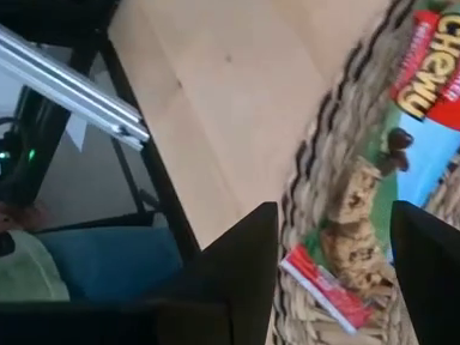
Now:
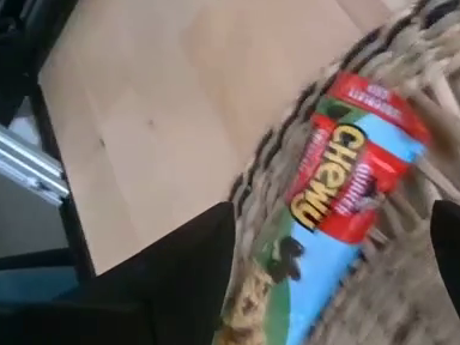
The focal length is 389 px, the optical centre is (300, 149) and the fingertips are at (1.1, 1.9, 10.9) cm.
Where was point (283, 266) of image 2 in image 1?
[391, 158]
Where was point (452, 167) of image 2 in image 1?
out of view
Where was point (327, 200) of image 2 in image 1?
[436, 88]
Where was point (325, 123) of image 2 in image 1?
[428, 17]
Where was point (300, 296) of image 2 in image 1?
[407, 185]
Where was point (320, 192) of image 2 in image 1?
[429, 81]
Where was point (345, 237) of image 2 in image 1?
[455, 124]
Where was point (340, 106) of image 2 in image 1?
[441, 0]
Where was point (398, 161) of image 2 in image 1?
out of view
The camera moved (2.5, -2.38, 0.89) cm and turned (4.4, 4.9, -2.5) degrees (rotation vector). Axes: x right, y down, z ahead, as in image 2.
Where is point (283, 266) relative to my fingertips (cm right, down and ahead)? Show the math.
In image 1: (391, 158)
Lens distortion: small
With the camera's turn undone = (391, 158) rotated by (-4.4, -4.9, 2.5) degrees = (356, 191)
Shift in y = 191 - 266 = -75 px
Pixels from centre = 191 - 149 = 42 px
Depth = (focal length * move down - pixels from centre * move ahead) / shift = (389 * (-2.38) - 42 * 0.89) / (-75) = (-925.82 - 37.38) / (-75) = -963.2 / (-75) = 12.8 cm
Right of the camera = (x - centre x) * depth / focal length = (283 - 300) * 12.8 / 389 = -0.6 cm
Down from the camera = (y - centre y) * depth / focal length = (266 - 149) * 12.8 / 389 = 3.8 cm
Offset = (right, down, depth) - fingertips = (-0.6, 3.8, 12.8) - (1.1, 1.9, 10.9) = (-1.7, 1.9, 1.9) cm
If I closed now, would that point be between the fingertips? no
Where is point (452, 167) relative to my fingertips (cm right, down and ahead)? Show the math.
In image 1: out of view, so can't triangulate
Estimated depth ≈ 11.9 cm
Right of the camera = (x - centre x) * depth / focal length = (452 - 300) * 11.9 / 389 = 4.6 cm
Down from the camera = (y - centre y) * depth / focal length = (167 - 149) * 11.9 / 389 = 0.6 cm
Offset = (right, down, depth) - fingertips = (4.6, 0.6, 11.9) - (1.1, 1.9, 10.9) = (3.5, -1.3, 1.0) cm
If I closed now, would that point be between the fingertips? maybe
